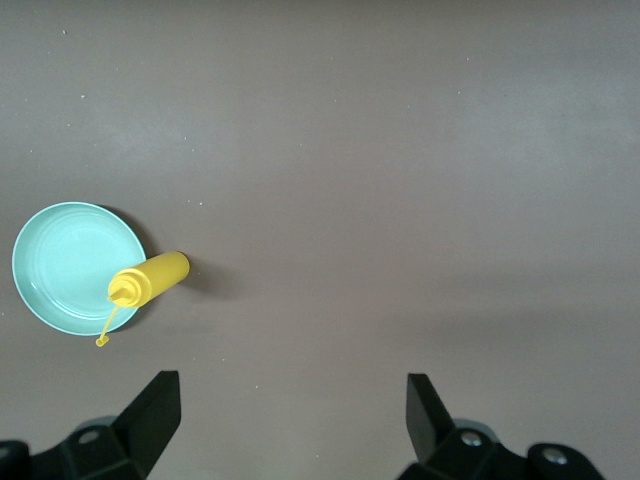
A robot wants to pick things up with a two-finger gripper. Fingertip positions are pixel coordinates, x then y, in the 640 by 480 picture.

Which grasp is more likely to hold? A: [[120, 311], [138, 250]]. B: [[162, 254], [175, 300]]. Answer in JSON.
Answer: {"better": "A", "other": "misses"}

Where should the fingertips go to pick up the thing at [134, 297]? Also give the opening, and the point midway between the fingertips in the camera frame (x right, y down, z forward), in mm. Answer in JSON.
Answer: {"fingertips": [[123, 260], [151, 309]], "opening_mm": 67, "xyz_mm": [-218, 51, 454]}

